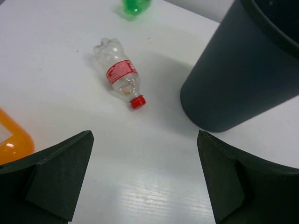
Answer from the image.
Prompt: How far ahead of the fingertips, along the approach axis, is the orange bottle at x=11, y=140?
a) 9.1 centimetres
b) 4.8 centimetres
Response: b

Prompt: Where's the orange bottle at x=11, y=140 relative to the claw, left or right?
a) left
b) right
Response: a

